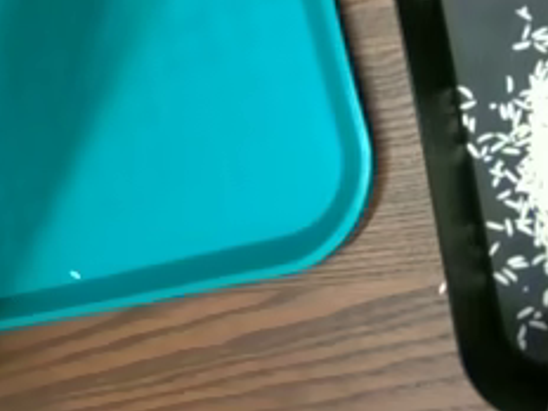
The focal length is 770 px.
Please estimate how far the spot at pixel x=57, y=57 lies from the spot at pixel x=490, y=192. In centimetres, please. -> 20.8 cm
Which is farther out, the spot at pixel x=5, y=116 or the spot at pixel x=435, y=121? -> the spot at pixel x=5, y=116
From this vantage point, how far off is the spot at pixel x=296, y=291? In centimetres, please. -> 33.7 cm
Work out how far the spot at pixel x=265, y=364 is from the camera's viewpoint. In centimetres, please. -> 34.6 cm
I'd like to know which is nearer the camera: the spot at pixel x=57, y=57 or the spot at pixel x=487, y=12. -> the spot at pixel x=487, y=12
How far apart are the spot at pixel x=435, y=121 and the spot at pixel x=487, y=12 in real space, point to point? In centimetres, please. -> 4.5 cm
